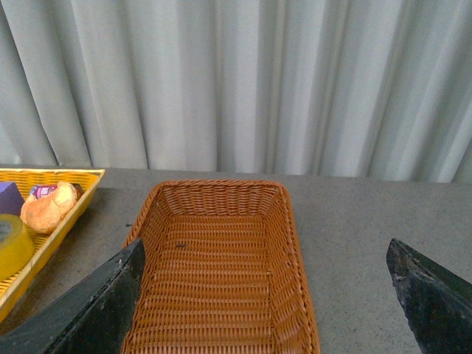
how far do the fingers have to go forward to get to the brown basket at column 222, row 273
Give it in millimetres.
231mm
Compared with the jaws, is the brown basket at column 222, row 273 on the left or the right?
left
